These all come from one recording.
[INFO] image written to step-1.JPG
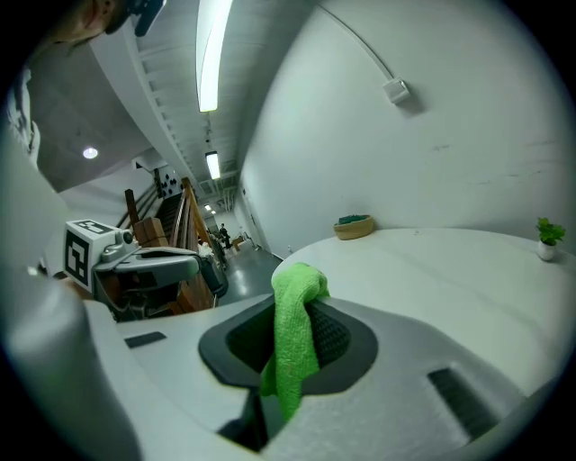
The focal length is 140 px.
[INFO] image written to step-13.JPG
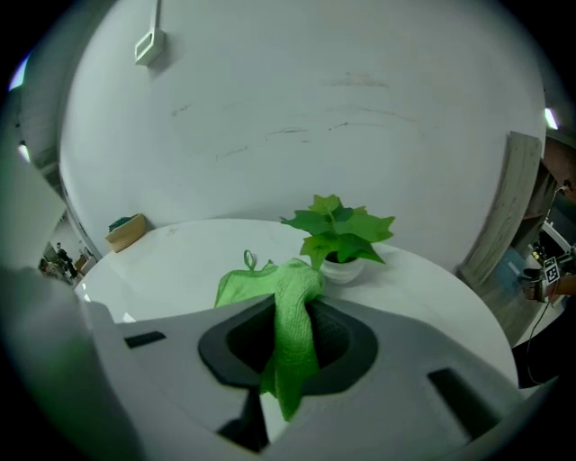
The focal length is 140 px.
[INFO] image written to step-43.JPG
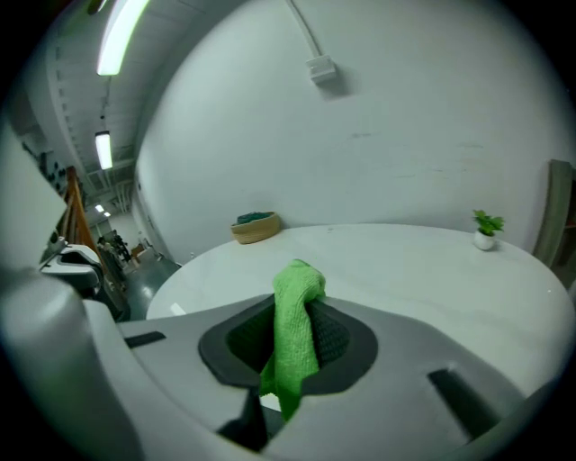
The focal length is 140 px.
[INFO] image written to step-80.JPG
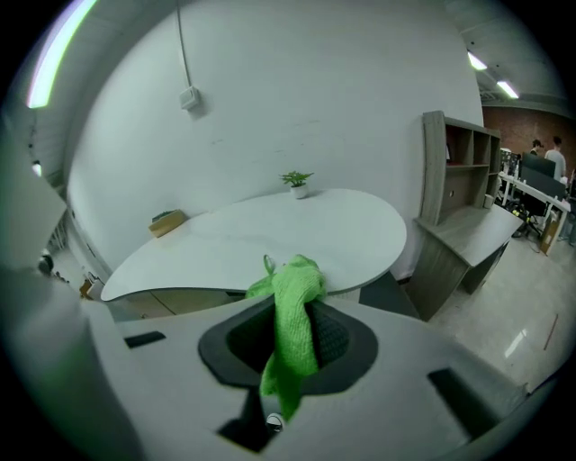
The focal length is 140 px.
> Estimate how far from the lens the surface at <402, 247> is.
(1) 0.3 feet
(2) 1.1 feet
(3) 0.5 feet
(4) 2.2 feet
3
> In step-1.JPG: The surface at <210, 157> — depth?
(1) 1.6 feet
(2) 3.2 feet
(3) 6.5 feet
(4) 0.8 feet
3
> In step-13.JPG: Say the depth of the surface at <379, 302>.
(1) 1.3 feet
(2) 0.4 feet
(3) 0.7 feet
2
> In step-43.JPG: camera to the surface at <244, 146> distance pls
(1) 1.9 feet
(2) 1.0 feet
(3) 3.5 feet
1
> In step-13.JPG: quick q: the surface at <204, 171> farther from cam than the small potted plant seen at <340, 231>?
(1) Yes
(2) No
1
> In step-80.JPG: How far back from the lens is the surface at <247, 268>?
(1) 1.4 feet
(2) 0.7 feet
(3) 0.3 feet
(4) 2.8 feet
2
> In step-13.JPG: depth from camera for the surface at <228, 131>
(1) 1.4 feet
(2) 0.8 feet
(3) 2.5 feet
2
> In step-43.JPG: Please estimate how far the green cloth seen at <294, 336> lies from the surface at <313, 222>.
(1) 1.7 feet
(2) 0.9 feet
1
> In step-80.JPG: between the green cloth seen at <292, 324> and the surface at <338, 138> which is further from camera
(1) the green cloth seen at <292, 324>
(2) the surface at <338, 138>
2
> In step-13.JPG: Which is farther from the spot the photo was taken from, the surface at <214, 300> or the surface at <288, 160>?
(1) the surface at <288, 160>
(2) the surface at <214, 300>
1
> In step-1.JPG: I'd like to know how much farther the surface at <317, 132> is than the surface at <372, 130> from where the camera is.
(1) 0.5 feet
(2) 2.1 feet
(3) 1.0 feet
3
